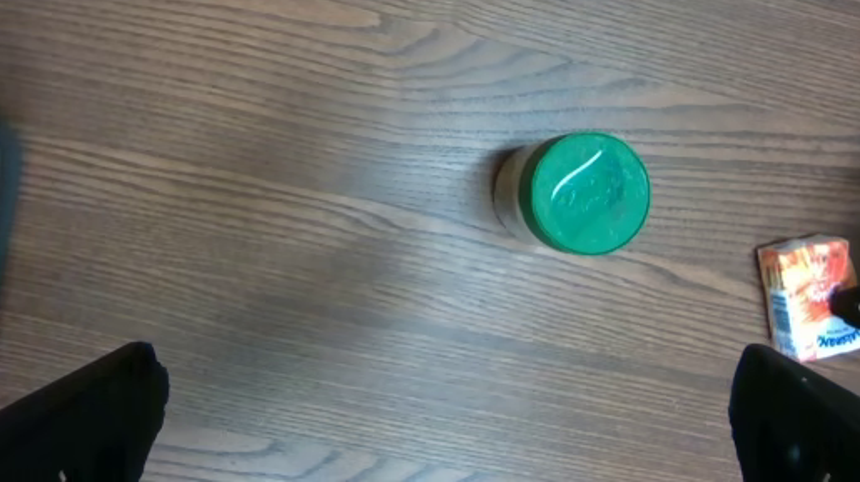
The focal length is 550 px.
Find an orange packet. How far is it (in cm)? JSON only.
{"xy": [805, 264], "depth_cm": 36.1}
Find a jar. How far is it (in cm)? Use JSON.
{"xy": [571, 190], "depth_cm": 27.9}
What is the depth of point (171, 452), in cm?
33.8
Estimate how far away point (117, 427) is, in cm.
8.4
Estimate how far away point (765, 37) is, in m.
0.386
